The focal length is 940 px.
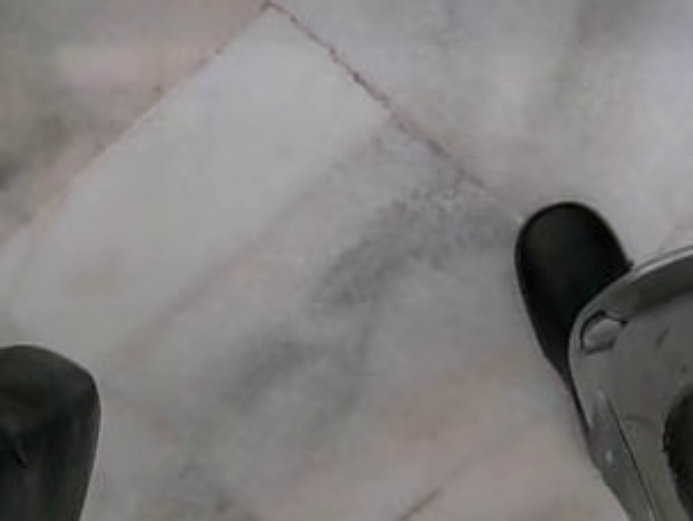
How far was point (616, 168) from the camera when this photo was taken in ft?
1.993

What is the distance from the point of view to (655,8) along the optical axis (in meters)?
0.602

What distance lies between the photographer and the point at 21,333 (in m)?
0.671

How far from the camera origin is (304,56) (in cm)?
63.1

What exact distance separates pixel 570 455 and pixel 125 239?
1.118 feet

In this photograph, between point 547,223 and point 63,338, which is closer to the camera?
point 547,223

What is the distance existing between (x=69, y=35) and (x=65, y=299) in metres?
0.184

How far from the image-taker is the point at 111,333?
66.0cm

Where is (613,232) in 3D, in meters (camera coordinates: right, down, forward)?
(0.173, -0.017, 0.606)

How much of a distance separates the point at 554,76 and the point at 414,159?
0.339 ft

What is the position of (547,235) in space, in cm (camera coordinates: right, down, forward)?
(12.9, -1.5, 60.1)

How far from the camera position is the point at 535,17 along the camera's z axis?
610 millimetres

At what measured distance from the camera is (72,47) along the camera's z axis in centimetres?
65.5

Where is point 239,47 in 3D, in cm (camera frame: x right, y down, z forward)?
(-7.2, -14.2, 63.7)

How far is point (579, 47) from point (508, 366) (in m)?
0.211

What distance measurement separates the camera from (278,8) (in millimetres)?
632

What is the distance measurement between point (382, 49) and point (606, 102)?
149mm

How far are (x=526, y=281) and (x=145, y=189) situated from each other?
26.8 centimetres

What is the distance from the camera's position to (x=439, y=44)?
619mm
